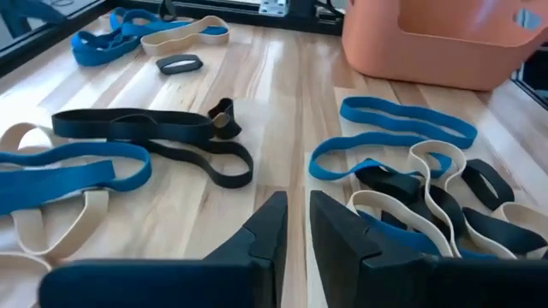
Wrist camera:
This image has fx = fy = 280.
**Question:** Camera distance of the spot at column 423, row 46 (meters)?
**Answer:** Approx. 0.368 metres.

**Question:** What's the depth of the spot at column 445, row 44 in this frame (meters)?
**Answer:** Approx. 0.363 metres.

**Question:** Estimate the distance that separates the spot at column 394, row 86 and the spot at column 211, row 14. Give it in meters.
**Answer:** Approx. 0.366 metres.

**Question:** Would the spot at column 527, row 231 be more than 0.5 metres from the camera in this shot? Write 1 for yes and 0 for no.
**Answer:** 0

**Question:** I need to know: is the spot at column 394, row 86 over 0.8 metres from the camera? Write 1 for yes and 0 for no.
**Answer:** 0

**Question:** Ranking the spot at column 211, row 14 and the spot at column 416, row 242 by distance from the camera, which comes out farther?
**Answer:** The spot at column 211, row 14.

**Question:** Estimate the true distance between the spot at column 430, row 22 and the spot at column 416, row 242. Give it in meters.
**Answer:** Approx. 0.461 metres.

